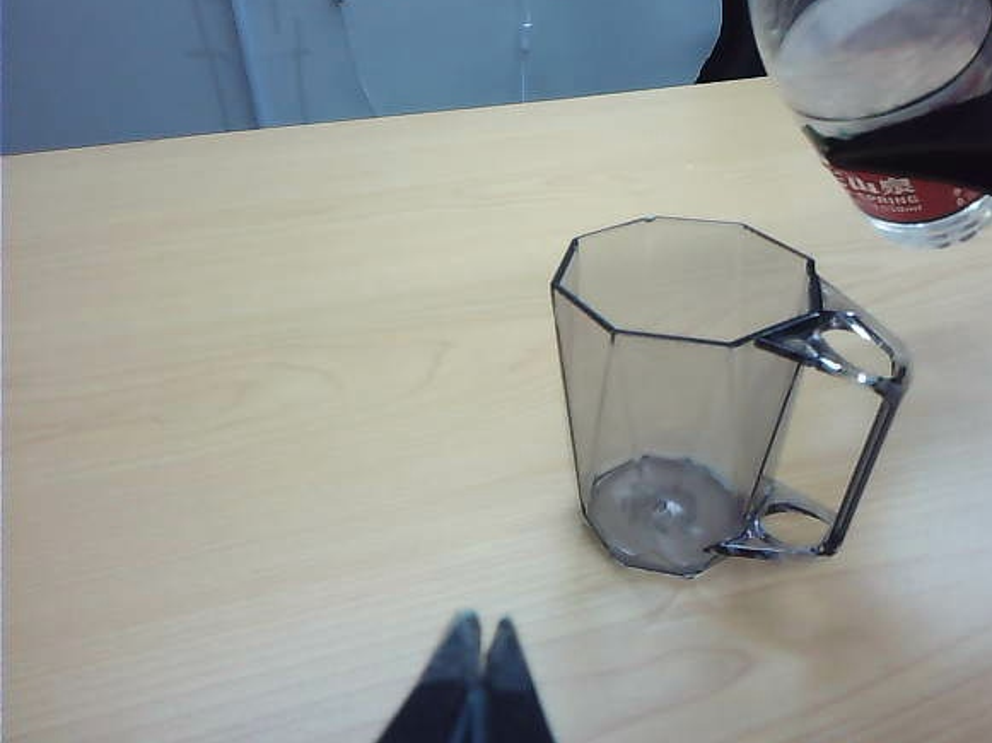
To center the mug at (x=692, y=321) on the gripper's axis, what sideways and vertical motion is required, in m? It's 0.054 meters to the right and 0.049 meters down in the gripper's frame.
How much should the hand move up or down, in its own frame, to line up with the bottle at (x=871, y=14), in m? It's 0.051 meters up in the gripper's frame.
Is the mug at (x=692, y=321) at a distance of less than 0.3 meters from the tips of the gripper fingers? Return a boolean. true
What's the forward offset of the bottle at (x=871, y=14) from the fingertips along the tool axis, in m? About 0.188 meters along the axis.
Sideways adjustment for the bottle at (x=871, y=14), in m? About 0.101 meters to the right.
